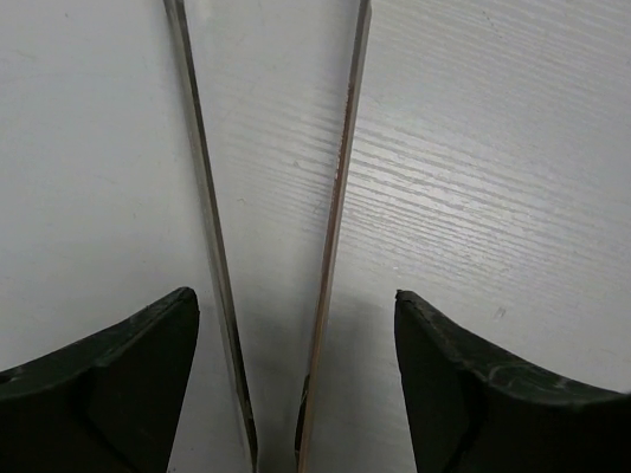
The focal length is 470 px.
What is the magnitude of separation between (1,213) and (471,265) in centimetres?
18.6

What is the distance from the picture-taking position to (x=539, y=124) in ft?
0.60

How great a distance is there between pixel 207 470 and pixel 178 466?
1.2 cm

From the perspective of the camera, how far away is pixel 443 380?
0.09 metres

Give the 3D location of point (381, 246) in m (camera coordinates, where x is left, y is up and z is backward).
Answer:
(-0.026, -0.004, -0.180)

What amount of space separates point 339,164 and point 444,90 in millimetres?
51

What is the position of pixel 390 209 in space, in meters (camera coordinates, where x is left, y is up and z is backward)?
(-0.029, 0.010, -0.181)

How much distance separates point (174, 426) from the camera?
0.13 m

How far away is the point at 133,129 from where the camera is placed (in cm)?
18.3

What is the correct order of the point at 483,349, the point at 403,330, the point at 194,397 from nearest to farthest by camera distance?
1. the point at 483,349
2. the point at 403,330
3. the point at 194,397

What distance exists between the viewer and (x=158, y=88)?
0.603ft

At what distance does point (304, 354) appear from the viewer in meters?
0.18

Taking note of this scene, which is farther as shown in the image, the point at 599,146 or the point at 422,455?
the point at 599,146

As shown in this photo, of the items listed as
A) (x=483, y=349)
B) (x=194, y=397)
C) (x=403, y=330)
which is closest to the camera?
(x=483, y=349)

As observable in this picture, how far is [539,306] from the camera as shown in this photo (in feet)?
0.59

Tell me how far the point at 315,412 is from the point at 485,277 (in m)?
0.08

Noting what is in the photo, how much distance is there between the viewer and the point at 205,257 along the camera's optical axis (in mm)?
180

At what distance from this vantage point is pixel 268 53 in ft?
0.60

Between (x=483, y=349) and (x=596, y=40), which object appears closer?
(x=483, y=349)

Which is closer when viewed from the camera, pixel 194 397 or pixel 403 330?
pixel 403 330

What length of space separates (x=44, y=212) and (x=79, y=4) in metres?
0.09

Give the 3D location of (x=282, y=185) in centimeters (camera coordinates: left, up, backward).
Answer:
(1.3, 2.0, -18.1)

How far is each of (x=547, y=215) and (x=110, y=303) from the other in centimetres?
17.3
